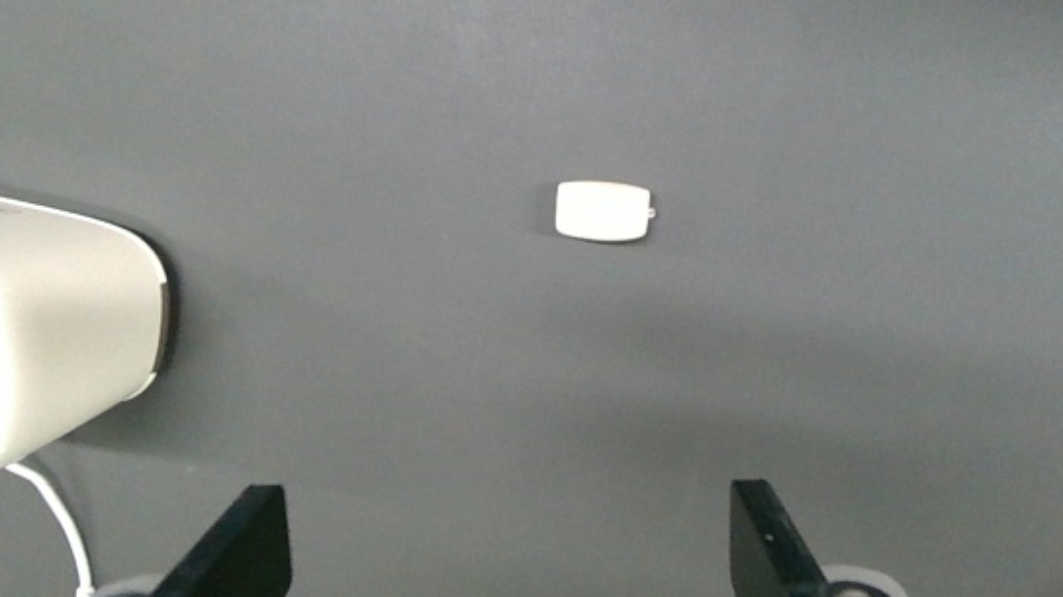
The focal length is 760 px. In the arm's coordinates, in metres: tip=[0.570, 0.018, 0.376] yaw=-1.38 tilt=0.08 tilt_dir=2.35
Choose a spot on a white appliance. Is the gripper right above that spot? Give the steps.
White appliance: pixel (26, 335)
Going straight down, the gripper lands at: (583, 260)
Error right in the image ≈ -0.305 m
Error up in the image ≈ -0.018 m
Image right, in the arm's axes = (cos(yaw), sin(yaw)) = (cos(-1.38), sin(-1.38)) = (0.190, -0.982)
Image up, in the arm's axes = (-sin(yaw), cos(yaw)) = (0.982, 0.190)
Move = error right × image right + error up × image up = -0.305 × (0.190, -0.982) + (-0.018) × (0.982, 0.190) = (-0.076, 0.296) m
New position = tip + move = (0.570, 0.018) + (-0.076, 0.296) = (0.494, 0.314) m
Distance to move = √((-0.076)² + 0.296²) = 0.306 m
Lined up (within 0.02 m)? 0.306 ≥ 0.02, so no
